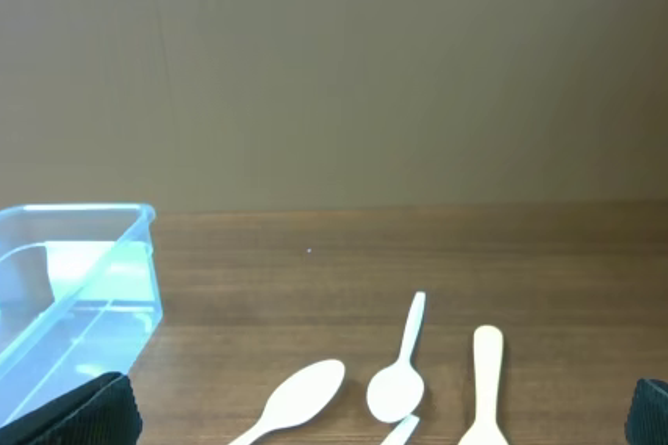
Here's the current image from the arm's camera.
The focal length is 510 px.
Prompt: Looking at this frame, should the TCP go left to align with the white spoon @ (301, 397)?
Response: Yep

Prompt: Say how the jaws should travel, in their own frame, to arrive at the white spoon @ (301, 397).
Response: Left by 0.056 m / down by 0.185 m / forward by 0.190 m

